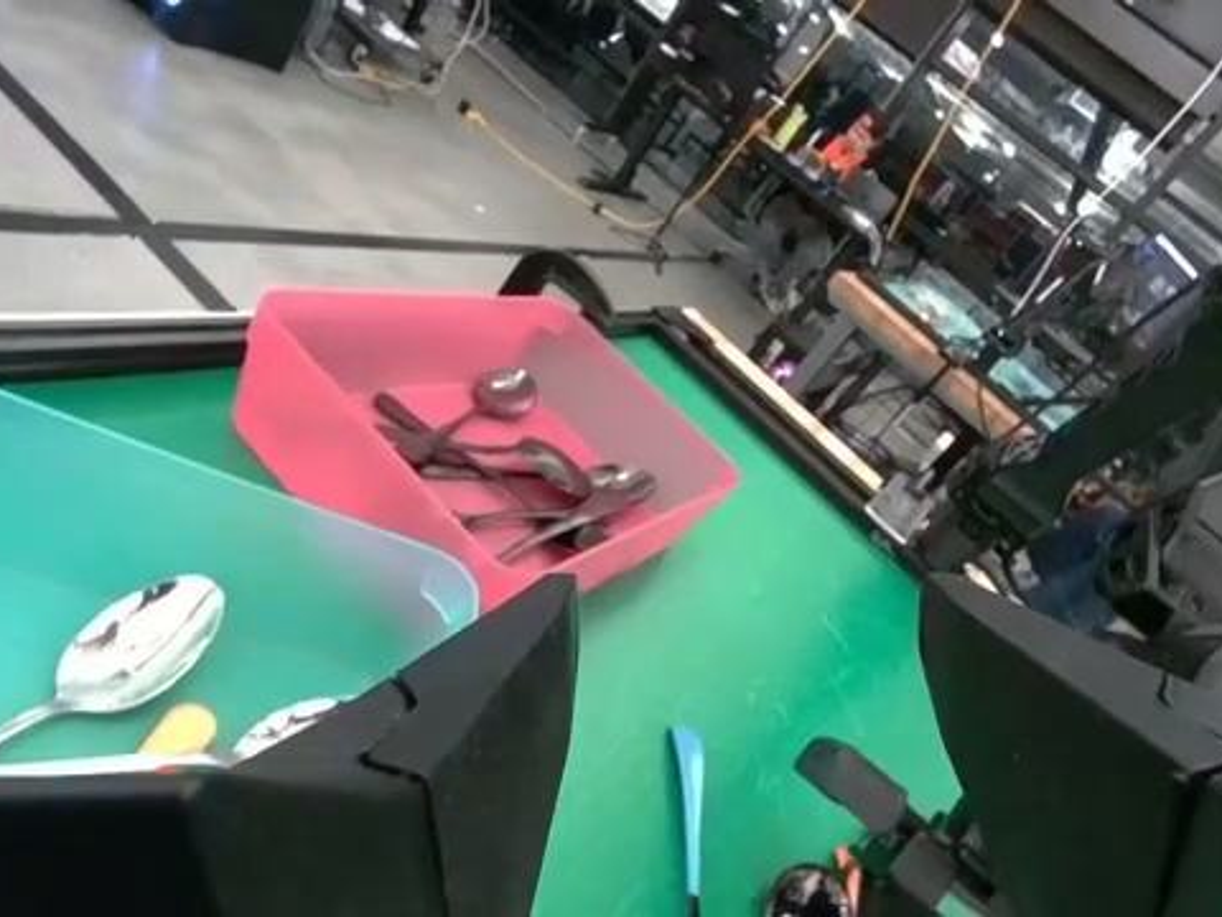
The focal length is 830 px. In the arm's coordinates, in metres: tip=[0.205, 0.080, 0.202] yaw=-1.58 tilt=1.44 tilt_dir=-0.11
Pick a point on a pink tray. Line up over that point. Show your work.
Pink tray: pixel (339, 345)
Where the gripper would land: below the image
Offset right in the image: about -0.100 m
Offset up in the image: about 0.312 m
Image right, in the arm's axes = (cos(yaw), sin(yaw)) = (cos(-1.58), sin(-1.58)) = (-0.009, -1.000)
Image up, in the arm's axes = (-sin(yaw), cos(yaw)) = (1.000, -0.009)
Move = offset right * image right + offset up * image up = -0.100 * (-0.009, -1.000) + 0.312 * (1.000, -0.009) = (0.313, 0.097) m
Goal = tip + move = (0.205, 0.080) + (0.313, 0.097) = (0.518, 0.177) m
Length of the move = sqrt(0.313^2 + 0.097^2) = 0.328 m
Already lined up (within 0.02 m)? 0.328 >= 0.02, so no
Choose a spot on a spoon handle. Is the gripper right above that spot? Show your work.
Spoon handle: pixel (44, 711)
Where the gripper would land: below the image
Offset right in the image: about -0.097 m
Offset up in the image: about 0.091 m
Image right, in the arm's axes = (cos(yaw), sin(yaw)) = (cos(-1.58), sin(-1.58)) = (-0.009, -1.000)
Image up, in the arm's axes = (-sin(yaw), cos(yaw)) = (1.000, -0.009)
Move = offset right * image right + offset up * image up = -0.097 * (-0.009, -1.000) + 0.091 * (1.000, -0.009) = (0.092, 0.096) m
Goal = tip + move = (0.205, 0.080) + (0.092, 0.096) = (0.297, 0.176) m
Length of the move = sqrt(0.092^2 + 0.096^2) = 0.133 m
Lined up (within 0.02 m)? 0.133 >= 0.02, so no
